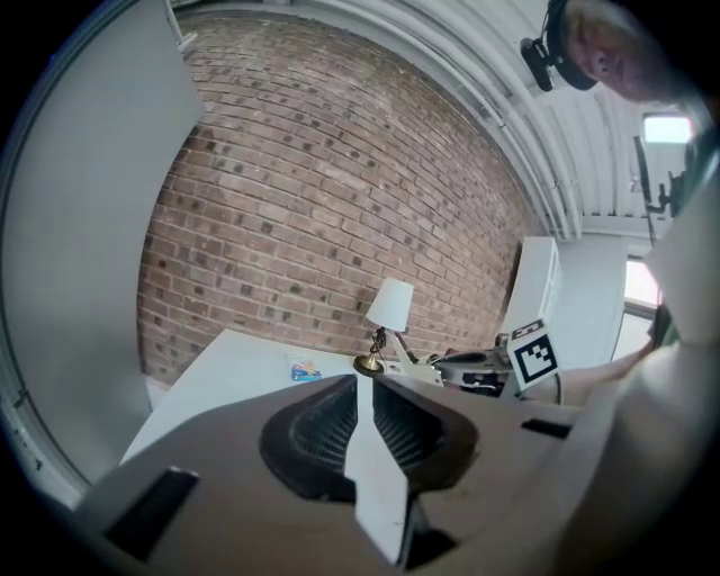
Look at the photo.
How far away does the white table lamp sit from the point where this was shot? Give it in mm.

590

